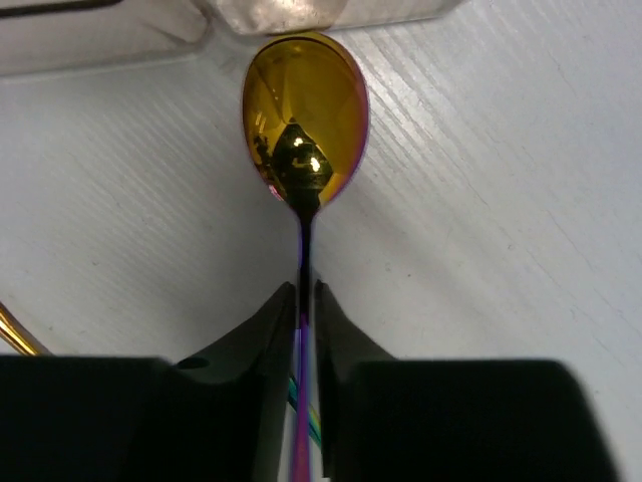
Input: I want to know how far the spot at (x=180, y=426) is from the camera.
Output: 43 millimetres.
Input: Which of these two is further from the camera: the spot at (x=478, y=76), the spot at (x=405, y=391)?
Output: The spot at (x=478, y=76).
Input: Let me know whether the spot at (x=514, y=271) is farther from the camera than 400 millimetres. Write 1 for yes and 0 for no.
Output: 0
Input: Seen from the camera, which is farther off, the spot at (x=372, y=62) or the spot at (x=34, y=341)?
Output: The spot at (x=34, y=341).
